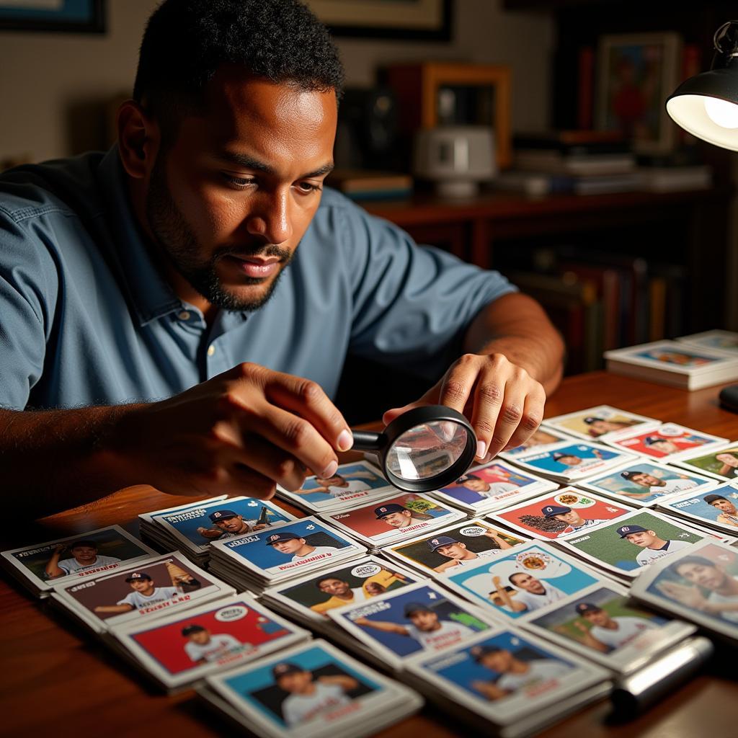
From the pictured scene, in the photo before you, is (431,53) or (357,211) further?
(431,53)

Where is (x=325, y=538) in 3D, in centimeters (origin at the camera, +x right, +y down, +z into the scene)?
(-5, 18, 99)

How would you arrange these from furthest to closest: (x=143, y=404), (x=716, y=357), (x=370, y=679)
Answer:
(x=716, y=357), (x=143, y=404), (x=370, y=679)

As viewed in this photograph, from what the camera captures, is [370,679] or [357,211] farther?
[357,211]

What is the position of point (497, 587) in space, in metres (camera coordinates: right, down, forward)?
(0.12, 0.21, 0.88)

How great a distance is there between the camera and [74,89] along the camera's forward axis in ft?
7.59

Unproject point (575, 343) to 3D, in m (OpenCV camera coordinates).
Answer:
(0.63, -0.08, 2.80)

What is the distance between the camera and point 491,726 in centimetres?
68

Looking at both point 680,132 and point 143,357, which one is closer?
point 143,357

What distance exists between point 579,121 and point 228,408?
105 inches

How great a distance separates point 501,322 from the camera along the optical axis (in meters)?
1.65

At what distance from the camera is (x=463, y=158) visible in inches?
105

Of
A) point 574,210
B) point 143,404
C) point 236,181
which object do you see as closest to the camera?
point 143,404

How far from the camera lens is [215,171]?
4.29 feet

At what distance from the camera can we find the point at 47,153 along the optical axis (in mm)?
2301

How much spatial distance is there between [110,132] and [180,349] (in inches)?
42.0

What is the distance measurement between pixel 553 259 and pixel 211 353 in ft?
5.56

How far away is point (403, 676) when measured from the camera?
750mm

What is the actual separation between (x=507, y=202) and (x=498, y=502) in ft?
5.41

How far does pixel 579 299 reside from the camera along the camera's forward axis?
2.79 metres

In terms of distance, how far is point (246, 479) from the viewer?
946 mm

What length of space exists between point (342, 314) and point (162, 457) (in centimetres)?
83

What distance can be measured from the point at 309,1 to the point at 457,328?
1.28 m
